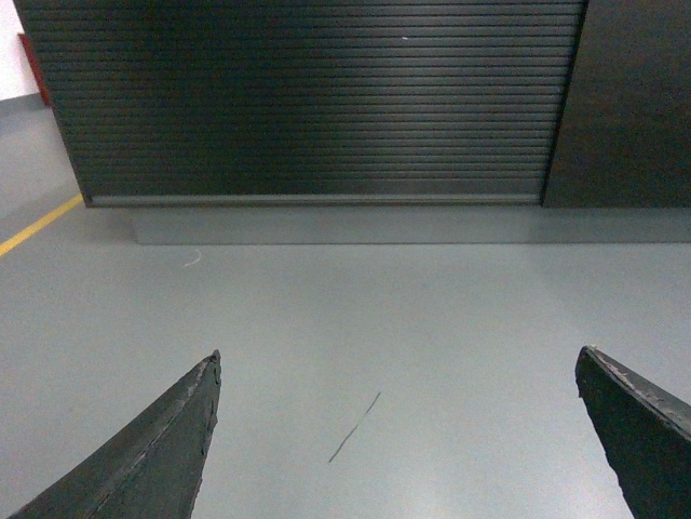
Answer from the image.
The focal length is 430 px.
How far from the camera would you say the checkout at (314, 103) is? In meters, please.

1.097

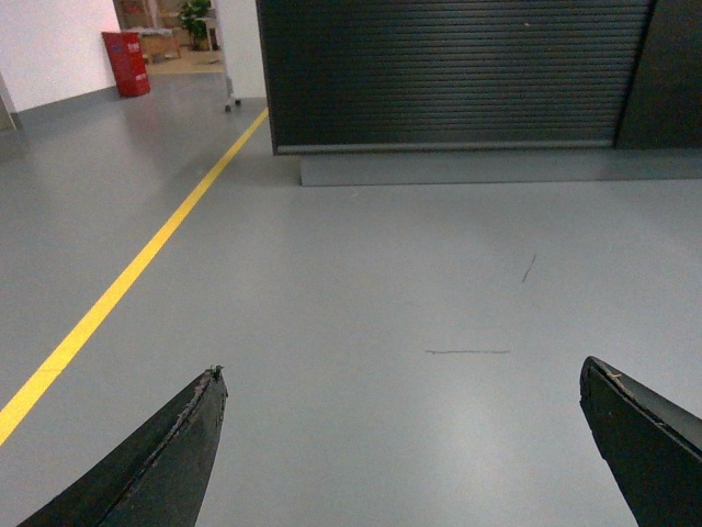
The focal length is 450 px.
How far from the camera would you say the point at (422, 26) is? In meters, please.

1.471

